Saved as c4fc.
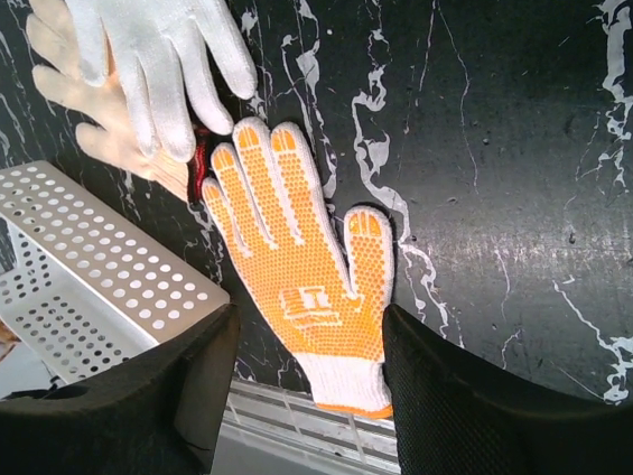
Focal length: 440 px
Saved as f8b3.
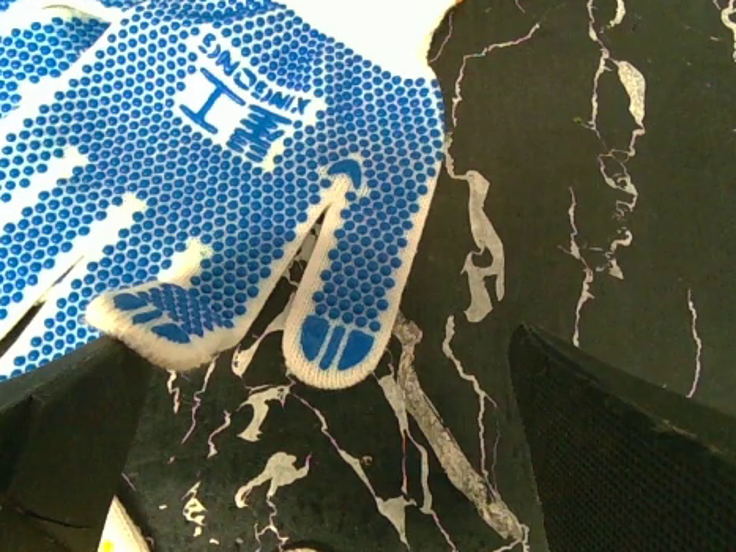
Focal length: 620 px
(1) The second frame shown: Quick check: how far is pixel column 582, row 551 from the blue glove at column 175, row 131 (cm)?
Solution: 17.2
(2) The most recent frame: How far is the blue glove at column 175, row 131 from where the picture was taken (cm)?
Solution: 20.8
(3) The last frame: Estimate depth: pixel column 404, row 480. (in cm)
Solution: 17.8
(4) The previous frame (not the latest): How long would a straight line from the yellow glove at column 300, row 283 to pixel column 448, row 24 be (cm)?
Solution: 19.0
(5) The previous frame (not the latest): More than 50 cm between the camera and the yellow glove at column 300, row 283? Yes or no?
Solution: no
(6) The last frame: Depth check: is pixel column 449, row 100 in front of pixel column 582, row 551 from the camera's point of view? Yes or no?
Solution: no
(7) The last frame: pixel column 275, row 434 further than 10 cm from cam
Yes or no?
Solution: yes
